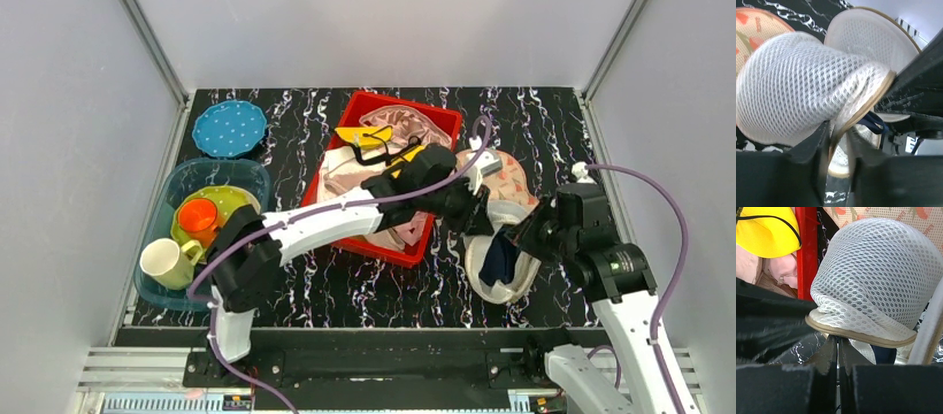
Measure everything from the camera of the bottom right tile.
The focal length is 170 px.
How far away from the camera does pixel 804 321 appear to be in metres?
0.159

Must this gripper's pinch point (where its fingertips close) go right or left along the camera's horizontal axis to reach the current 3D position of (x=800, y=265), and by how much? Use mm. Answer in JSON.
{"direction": "left", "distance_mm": 70}

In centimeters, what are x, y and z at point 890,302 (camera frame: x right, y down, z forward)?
(4.0, -0.7, 13.1)

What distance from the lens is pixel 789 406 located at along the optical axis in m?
0.029

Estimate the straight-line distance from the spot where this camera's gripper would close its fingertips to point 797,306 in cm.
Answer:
5.1

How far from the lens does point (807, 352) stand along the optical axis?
44.3cm

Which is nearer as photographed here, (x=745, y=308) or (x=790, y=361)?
(x=745, y=308)

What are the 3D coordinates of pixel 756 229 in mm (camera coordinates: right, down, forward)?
(-159, -154, 320)

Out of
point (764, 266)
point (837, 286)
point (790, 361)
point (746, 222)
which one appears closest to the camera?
point (837, 286)

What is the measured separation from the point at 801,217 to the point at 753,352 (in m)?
0.250

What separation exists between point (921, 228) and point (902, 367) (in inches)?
11.28

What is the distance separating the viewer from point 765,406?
29 mm

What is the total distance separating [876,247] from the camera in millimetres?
142

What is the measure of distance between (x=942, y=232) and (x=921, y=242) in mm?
132

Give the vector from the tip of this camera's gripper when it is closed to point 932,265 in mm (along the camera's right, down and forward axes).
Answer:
(86, -62, 3)

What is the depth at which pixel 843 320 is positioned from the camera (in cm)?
11.9

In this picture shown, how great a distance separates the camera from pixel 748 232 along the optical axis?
0.320m

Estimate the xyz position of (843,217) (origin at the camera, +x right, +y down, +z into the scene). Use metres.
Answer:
(0.007, -0.170, 0.307)

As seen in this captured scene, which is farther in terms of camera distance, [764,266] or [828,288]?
[764,266]

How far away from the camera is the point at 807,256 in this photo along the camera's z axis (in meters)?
0.332

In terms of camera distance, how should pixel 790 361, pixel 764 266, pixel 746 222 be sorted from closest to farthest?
pixel 746 222
pixel 764 266
pixel 790 361

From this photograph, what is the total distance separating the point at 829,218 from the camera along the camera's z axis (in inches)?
13.98

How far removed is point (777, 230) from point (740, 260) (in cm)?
13.9

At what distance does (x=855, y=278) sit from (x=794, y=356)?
397 millimetres

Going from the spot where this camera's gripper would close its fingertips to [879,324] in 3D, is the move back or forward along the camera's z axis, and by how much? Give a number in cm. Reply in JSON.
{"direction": "back", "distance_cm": 2.4}

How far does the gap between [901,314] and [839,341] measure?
57mm

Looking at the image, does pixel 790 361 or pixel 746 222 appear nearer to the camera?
pixel 746 222
